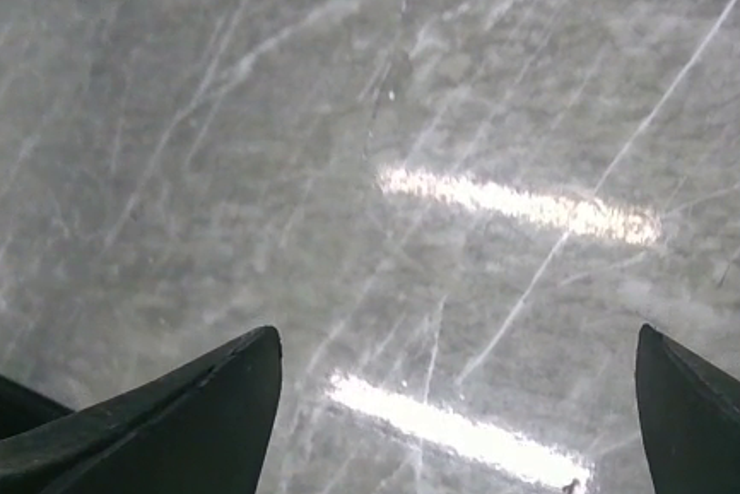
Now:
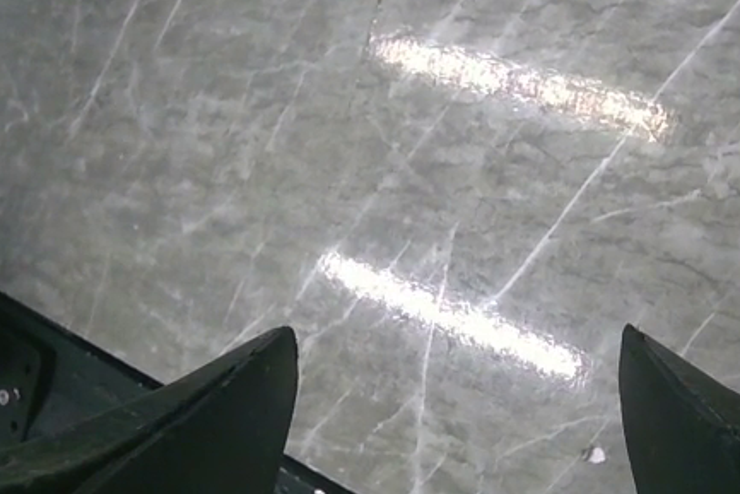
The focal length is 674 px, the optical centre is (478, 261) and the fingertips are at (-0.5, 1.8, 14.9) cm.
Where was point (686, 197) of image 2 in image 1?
[634, 258]
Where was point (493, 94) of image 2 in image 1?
[470, 186]
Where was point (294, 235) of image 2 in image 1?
[304, 316]
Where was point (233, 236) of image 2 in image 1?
[249, 322]
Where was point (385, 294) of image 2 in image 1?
[385, 362]
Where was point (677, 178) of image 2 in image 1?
[626, 243]
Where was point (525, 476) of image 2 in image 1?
out of view
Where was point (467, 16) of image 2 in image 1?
[446, 125]
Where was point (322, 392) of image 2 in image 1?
[329, 458]
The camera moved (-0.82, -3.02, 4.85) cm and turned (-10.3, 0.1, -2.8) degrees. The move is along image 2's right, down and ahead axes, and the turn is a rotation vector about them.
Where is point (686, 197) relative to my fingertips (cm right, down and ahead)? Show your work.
Same point in image 1: (634, 258)
Lens distortion: small
Corrected for the turn = (634, 258) rotated by (10.3, -0.1, 2.8) degrees = (638, 143)
Disparity in y = 143 - 197 = -54 px
Pixels from centre = 143 - 261 = -118 px
Depth = (focal length · move down - pixels from centre · move ahead) / disparity = (674 · (-3.02) - (-118) · 4.85) / (-54) = (-2035.48 - (-572.3)) / (-54) = -1463.18 / (-54) = 27.1 cm
Right of the camera = (x - centre x) · depth / focal length = (686 - 478) · 27.1 / 674 = 8.4 cm
Down from the camera = (y - centre y) · depth / focal length = (197 - 261) · 27.1 / 674 = -2.6 cm
From the fingertips = (right, down, depth) - fingertips = (8.4, -2.6, 27.1) - (-0.5, 1.8, 14.9) = (8.9, -4.4, 12.2) cm
Is that point where the fingertips would close? no
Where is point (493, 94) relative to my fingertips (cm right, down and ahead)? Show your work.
Same point in image 1: (470, 186)
Lens distortion: small
Corrected for the turn = (470, 186) rotated by (10.3, -0.1, 2.8) degrees = (475, 59)
Disparity in y = 59 - 94 = -35 px
Pixels from centre = 59 - 261 = -202 px
Depth = (focal length · move down - pixels from centre · move ahead) / disparity = (674 · (-3.02) - (-202) · 4.85) / (-35) = (-2035.48 - (-979.7)) / (-35) = -1055.78 / (-35) = 30.2 cm
Right of the camera = (x - centre x) · depth / focal length = (493 - 478) · 30.2 / 674 = 0.7 cm
Down from the camera = (y - centre y) · depth / focal length = (94 - 261) · 30.2 / 674 = -7.5 cm
From the fingertips = (right, down, depth) - fingertips = (0.7, -7.5, 30.2) - (-0.5, 1.8, 14.9) = (1.2, -9.3, 15.3) cm
Is that point where the fingertips would close? no
